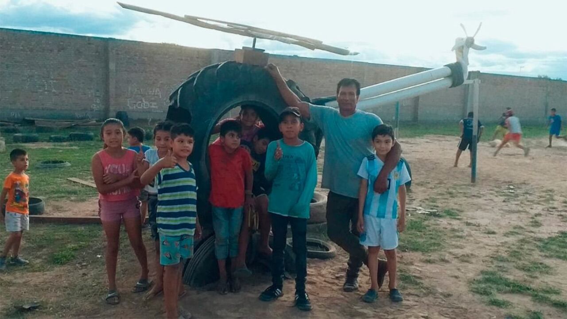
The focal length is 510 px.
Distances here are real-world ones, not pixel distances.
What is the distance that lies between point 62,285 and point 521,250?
5075 millimetres

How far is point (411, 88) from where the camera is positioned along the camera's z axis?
339 inches

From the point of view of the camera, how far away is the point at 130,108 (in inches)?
870

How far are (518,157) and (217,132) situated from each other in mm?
13289

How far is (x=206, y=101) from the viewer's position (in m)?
4.67

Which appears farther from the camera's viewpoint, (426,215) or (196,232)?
(426,215)

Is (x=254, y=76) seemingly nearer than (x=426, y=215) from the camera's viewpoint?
Yes

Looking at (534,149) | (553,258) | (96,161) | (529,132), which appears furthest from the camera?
(529,132)

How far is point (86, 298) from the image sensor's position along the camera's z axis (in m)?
4.35

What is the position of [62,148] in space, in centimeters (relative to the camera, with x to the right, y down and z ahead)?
(-652, -33, 1490)

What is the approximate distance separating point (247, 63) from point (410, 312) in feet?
8.81

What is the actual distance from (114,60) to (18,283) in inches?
722

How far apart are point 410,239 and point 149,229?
3.32 meters

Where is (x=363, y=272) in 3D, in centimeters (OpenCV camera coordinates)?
(82, 116, 521)

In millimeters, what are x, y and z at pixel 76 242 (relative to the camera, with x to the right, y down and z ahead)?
(-2418, 970, 5898)

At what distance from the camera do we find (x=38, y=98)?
20234 mm

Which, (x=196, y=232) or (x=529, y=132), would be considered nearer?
(x=196, y=232)

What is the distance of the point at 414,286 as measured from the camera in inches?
189

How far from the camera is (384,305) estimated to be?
171 inches

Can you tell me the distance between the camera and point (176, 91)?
15.6ft

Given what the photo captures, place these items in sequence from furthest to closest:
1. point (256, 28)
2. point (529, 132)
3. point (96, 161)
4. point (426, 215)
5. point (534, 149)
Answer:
point (529, 132)
point (534, 149)
point (426, 215)
point (256, 28)
point (96, 161)

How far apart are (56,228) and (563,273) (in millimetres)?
5938

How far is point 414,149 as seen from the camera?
1728cm
